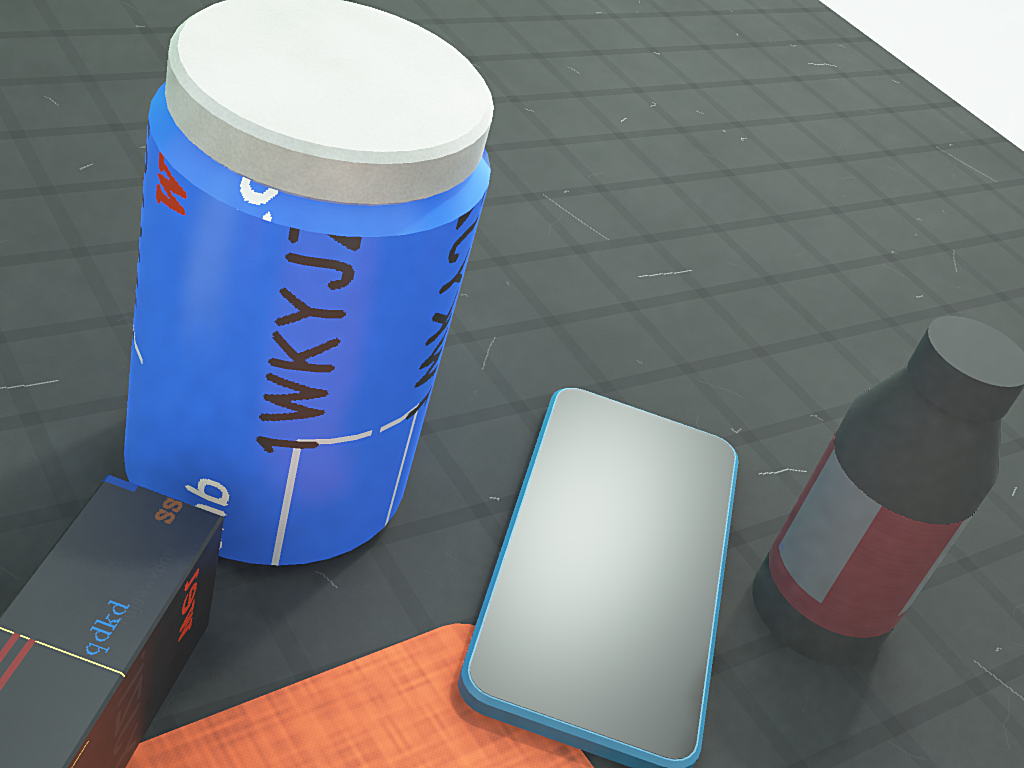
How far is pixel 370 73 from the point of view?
1.041 ft

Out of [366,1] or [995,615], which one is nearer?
[995,615]

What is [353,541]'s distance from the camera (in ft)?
1.244

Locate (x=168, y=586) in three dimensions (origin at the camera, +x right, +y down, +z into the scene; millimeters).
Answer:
(-82, 49, 305)

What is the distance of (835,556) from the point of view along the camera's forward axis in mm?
379

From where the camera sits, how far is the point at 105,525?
1.030 ft

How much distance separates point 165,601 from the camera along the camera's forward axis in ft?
0.989

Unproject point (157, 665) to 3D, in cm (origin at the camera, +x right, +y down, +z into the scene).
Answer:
(-8.7, 6.9, 31.2)

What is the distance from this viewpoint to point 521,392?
1.532ft

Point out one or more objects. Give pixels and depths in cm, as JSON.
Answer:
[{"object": "phone", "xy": [608, 586], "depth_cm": 39.3}]

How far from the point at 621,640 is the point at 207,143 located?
0.614ft

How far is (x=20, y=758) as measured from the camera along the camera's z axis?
263 mm

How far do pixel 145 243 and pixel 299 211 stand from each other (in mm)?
56

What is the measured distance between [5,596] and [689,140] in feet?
1.390

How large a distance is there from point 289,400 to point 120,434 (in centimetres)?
10.0

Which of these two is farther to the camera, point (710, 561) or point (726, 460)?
point (726, 460)

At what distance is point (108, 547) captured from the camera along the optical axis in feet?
1.015

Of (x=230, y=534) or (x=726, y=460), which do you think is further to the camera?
(x=726, y=460)
